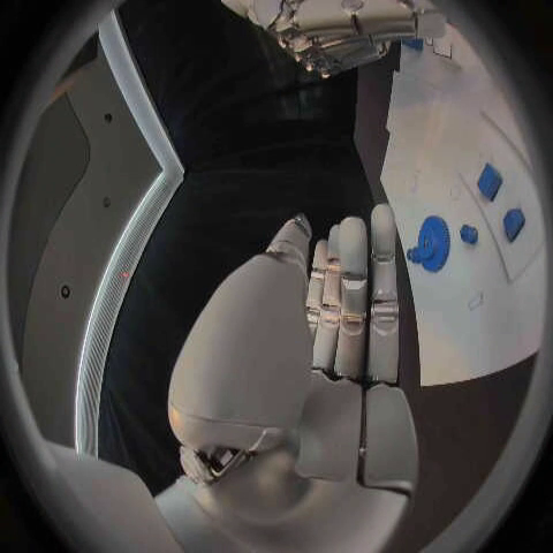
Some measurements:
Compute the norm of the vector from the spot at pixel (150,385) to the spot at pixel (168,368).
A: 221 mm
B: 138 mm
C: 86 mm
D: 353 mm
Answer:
B
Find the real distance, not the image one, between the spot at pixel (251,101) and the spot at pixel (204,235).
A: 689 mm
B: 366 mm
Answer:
A
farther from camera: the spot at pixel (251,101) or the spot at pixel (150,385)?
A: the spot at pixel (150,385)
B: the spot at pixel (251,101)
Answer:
B
